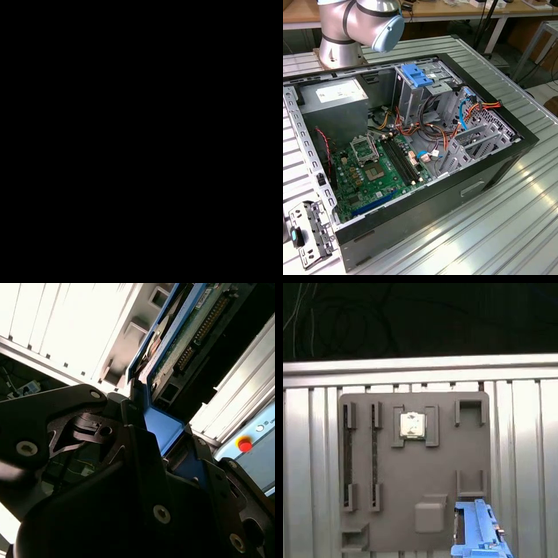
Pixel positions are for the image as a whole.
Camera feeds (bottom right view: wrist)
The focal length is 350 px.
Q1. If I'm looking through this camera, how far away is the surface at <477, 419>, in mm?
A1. 480 millimetres

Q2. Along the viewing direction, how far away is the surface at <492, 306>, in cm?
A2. 135.4 centimetres

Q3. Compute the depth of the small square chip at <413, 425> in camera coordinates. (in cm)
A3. 47.3 centimetres

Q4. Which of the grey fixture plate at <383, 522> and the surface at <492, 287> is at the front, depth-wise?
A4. The grey fixture plate at <383, 522>

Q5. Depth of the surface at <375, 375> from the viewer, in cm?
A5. 50.7 centimetres

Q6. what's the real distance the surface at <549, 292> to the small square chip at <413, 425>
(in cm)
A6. 112.4 centimetres

